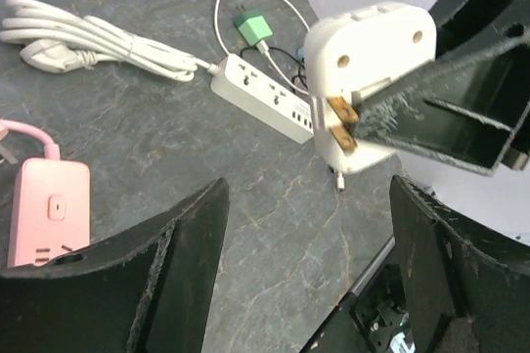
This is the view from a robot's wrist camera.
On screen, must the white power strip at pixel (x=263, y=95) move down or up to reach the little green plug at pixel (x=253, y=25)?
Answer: up
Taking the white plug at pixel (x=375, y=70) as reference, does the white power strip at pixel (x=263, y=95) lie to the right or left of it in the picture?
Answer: left
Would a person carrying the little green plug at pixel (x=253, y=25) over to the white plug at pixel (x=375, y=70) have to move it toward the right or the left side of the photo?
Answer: right
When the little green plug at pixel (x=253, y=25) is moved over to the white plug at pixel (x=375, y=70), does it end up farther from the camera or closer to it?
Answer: closer
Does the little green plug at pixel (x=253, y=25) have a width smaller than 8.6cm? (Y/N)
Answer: Y
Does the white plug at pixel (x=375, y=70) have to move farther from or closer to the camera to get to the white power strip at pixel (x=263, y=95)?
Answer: farther
